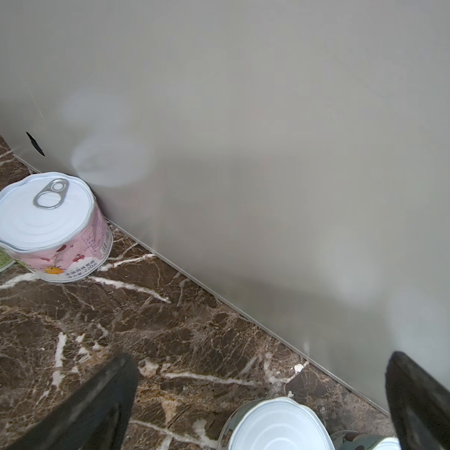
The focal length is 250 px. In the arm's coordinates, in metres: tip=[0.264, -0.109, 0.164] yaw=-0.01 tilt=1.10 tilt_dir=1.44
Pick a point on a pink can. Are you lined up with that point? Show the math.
Pink can: at (58, 241)
Going straight down, the gripper lands at: (214, 398)
Offset right in the picture ≈ -0.138 m
Offset up in the picture ≈ 0.096 m
Picture right, in the arm's axes = (cos(yaw), sin(yaw)) = (cos(-0.01), sin(-0.01)) = (1.000, -0.010)
Picture up, in the arm's axes = (-sin(yaw), cos(yaw)) = (0.010, 1.000)
Move = offset right × picture right + offset up × picture up = -0.138 × (1.000, -0.010) + 0.096 × (0.010, 1.000) = (-0.137, 0.097) m
Goal = tip + move = (0.264, -0.109) + (-0.137, 0.097) = (0.127, -0.012) m
Length of the move = √((-0.137)² + 0.097²) = 0.168 m
Lined up (within 0.02 m)? 0.168 ≥ 0.02, so no
